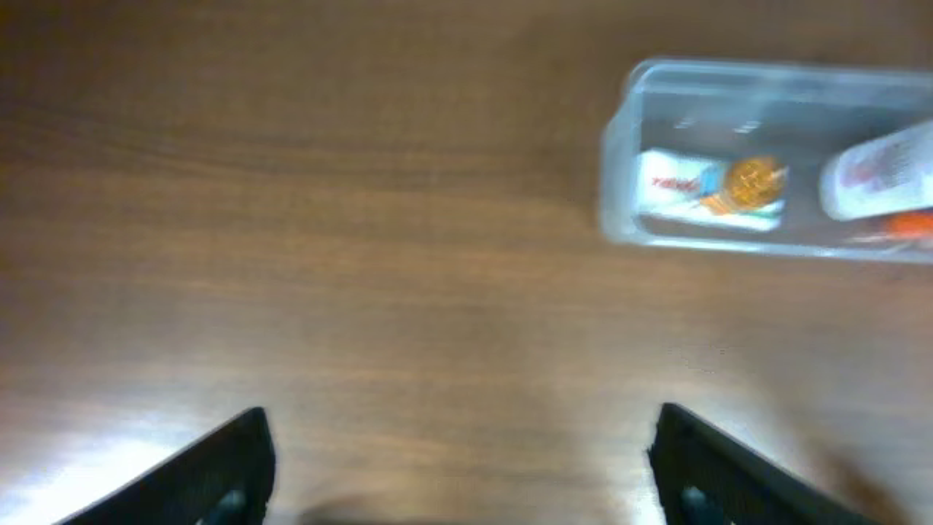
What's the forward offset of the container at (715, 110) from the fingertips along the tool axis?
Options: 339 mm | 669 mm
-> 339 mm
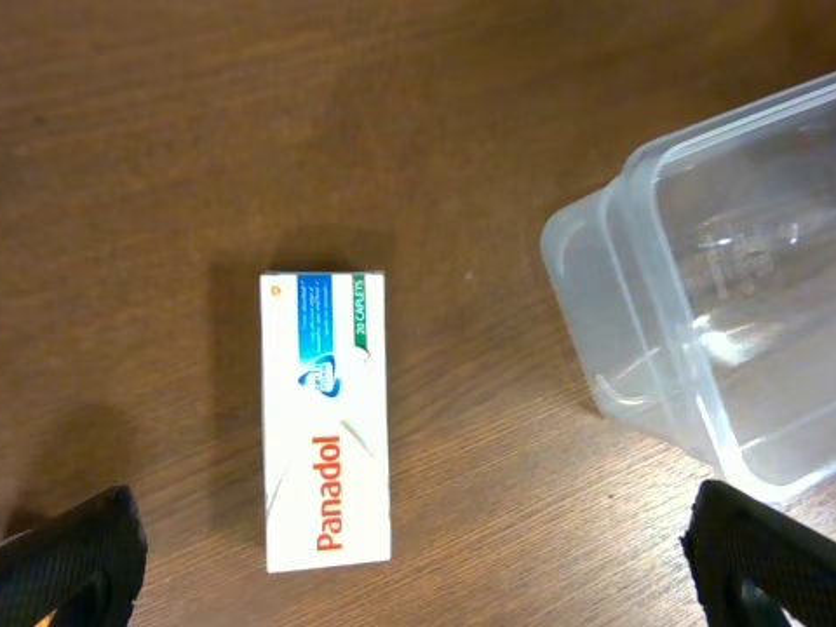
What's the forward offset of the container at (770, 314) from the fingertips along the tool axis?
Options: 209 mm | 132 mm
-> 209 mm
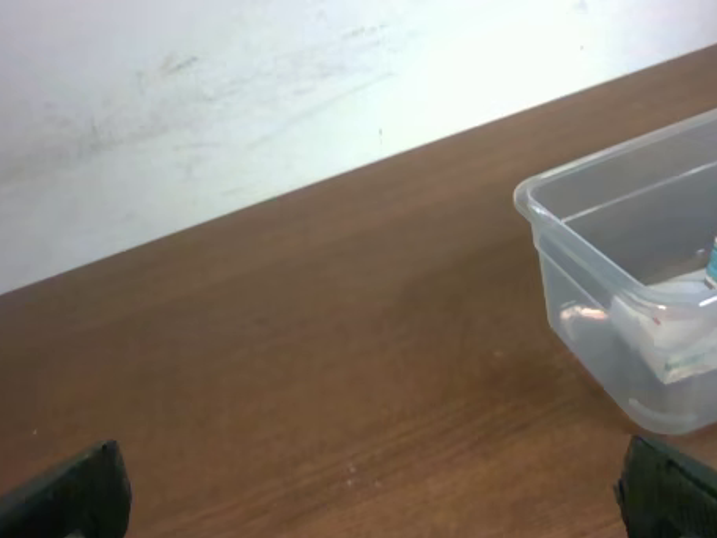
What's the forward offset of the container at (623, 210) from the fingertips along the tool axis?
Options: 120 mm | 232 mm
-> 232 mm
